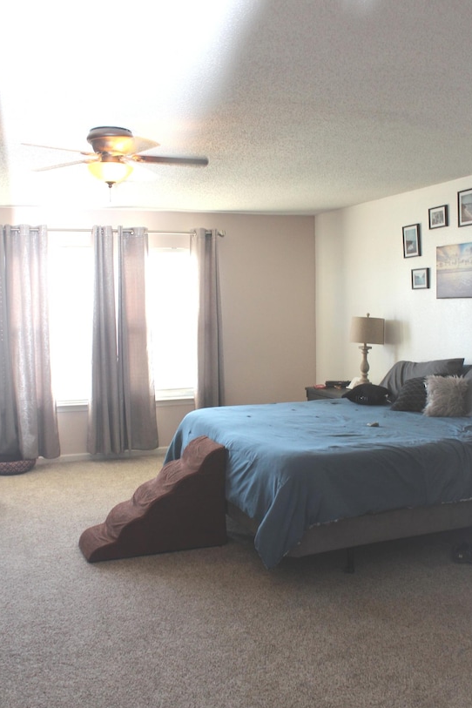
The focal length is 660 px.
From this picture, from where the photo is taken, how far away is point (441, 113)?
11.3 ft

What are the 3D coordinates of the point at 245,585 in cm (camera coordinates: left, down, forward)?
(-5, 121, 345)

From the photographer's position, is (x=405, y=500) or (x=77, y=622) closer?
(x=77, y=622)

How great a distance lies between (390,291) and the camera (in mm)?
6053

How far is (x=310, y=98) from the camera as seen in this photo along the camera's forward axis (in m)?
3.17

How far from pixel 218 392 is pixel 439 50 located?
4.55m

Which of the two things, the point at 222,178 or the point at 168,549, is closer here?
the point at 168,549

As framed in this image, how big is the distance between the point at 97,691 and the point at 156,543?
1.41m

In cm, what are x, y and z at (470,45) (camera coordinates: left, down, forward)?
(-90, -118, 258)

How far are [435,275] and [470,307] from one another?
0.50 meters

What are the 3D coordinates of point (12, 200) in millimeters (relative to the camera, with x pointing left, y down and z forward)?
(1990, -1364, 5944)

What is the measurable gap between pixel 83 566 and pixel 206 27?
2844mm

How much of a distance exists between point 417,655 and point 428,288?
11.4 ft

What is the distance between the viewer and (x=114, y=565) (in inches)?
148

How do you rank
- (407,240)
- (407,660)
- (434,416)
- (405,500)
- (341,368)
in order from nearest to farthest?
1. (407,660)
2. (405,500)
3. (434,416)
4. (407,240)
5. (341,368)

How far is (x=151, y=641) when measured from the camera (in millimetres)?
2874

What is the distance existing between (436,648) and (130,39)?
8.85 ft

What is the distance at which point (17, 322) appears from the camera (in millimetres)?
6236

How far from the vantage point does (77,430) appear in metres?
6.53

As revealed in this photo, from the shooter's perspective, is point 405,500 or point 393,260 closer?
point 405,500

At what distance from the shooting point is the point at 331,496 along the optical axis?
3.44 m

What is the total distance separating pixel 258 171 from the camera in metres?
4.83

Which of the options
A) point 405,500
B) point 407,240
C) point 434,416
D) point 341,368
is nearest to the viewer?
point 405,500
